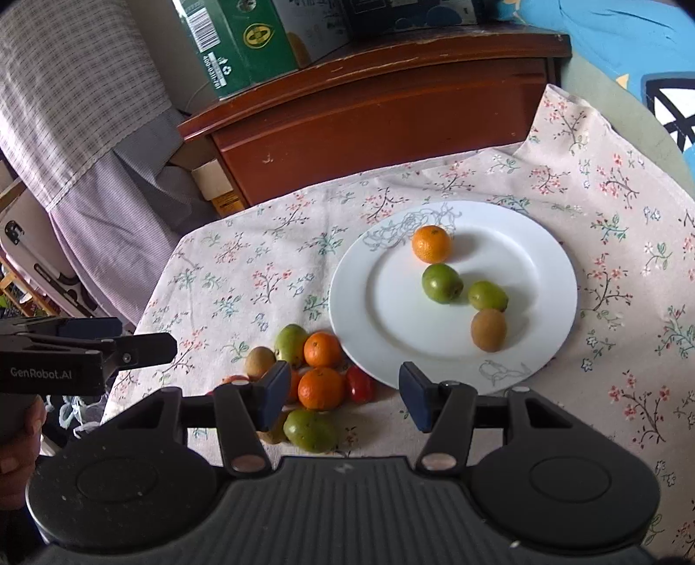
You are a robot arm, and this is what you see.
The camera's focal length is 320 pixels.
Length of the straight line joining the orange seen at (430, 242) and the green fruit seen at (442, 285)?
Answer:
Roughly 4.7cm.
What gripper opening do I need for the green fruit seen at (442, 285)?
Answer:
About 2.8cm across.
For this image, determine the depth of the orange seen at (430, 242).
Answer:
25.7cm.
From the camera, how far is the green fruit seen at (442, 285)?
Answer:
Estimated at 22.6cm.
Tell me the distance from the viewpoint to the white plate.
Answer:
24.8cm or so.
